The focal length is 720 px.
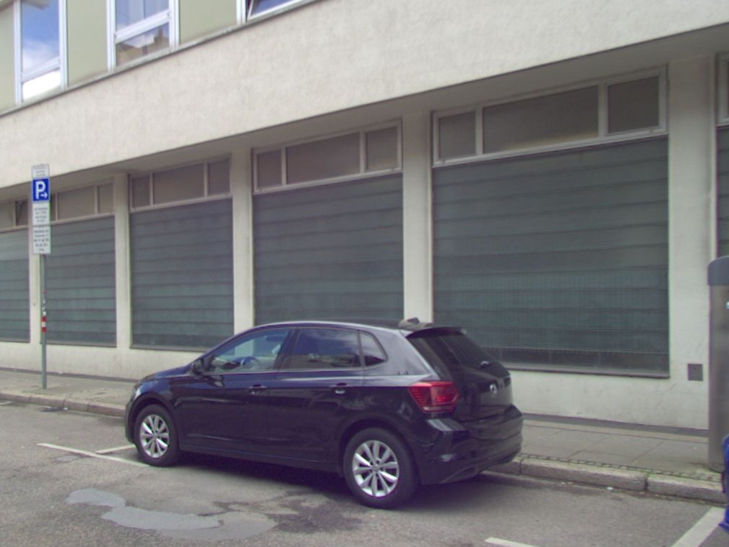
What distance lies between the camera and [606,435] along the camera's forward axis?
316 inches

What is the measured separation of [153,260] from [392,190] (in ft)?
18.0

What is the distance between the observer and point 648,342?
8.63m

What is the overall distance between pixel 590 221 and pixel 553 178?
0.69 m

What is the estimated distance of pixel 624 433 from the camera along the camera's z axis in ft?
26.5

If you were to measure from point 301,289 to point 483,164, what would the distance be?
139 inches

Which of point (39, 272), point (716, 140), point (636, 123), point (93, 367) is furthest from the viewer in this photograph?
point (39, 272)

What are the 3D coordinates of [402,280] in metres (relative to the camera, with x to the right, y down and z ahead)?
(0.52, 0.10, 10.44)

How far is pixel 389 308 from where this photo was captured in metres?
10.5

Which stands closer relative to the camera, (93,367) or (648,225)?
(648,225)

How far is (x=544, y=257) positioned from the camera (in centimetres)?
930

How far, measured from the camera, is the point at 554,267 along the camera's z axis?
923cm

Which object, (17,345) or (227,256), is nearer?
(227,256)

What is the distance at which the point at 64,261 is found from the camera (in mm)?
15145

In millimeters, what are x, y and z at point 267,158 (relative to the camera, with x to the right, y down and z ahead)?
(-1681, -1921, 12298)

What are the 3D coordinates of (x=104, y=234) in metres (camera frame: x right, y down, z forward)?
(-5.36, -0.79, 14.27)

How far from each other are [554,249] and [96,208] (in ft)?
31.4

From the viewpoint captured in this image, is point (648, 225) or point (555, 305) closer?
point (648, 225)

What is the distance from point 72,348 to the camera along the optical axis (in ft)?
48.9

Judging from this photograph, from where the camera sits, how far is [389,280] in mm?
10525

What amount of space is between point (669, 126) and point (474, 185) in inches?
92.2

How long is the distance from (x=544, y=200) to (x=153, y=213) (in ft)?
24.7

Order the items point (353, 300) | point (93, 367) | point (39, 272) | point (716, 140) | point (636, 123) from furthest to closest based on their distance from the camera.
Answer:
point (39, 272), point (93, 367), point (353, 300), point (636, 123), point (716, 140)
